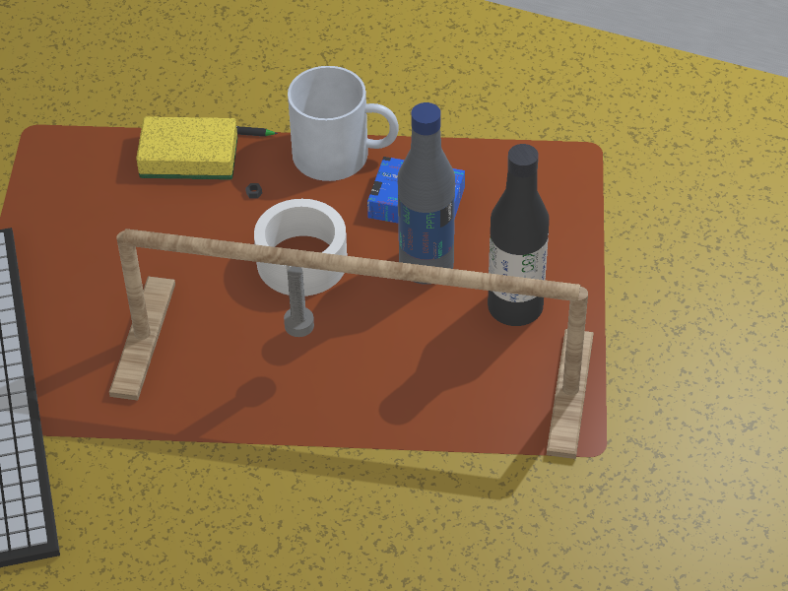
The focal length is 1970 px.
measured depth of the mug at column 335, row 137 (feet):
7.2
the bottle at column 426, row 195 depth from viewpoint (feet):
6.7
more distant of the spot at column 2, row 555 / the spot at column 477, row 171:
spot at column 477, row 171
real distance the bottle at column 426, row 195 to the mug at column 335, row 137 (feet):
0.7
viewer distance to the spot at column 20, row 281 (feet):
7.0
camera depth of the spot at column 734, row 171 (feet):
7.3
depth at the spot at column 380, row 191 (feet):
7.2
